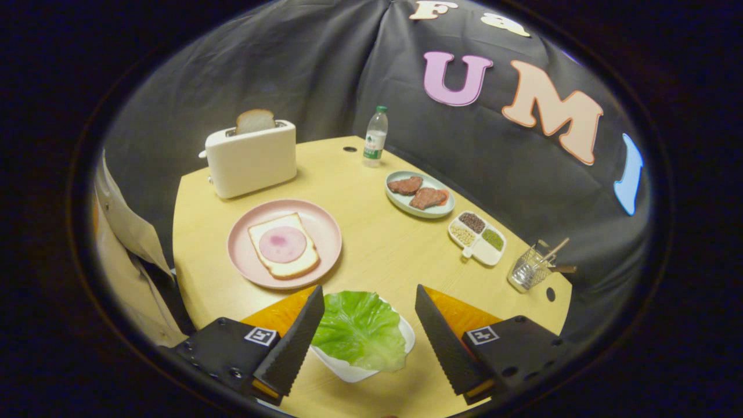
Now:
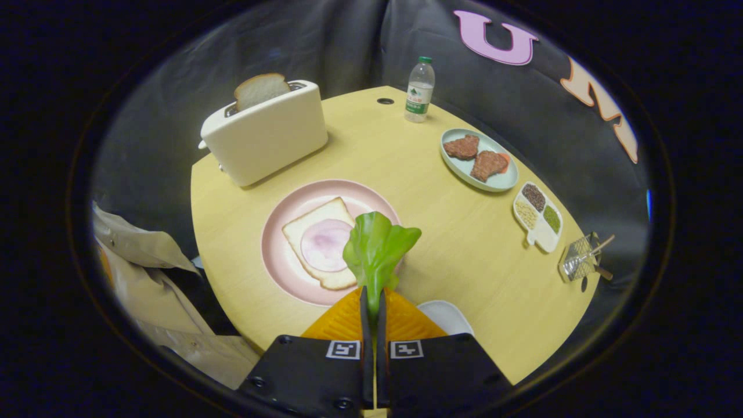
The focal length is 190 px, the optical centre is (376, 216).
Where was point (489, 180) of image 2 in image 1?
[427, 209]
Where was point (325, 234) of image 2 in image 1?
[281, 235]
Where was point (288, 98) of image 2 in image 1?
[273, 132]
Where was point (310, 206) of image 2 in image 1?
[273, 217]
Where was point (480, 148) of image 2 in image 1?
[422, 186]
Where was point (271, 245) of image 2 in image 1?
[236, 240]
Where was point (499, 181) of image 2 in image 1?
[436, 210]
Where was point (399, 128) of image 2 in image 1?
[355, 170]
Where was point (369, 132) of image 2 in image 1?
[330, 171]
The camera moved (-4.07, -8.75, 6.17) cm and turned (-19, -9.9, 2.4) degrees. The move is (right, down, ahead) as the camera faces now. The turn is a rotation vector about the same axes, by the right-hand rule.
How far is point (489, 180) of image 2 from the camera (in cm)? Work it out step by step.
In image 1: (427, 209)
Lens distortion: too large to triangulate
Depth ≈ 35.7 cm
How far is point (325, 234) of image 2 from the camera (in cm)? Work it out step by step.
In image 1: (281, 235)
Lens distortion: too large to triangulate
Depth ≈ 25.3 cm
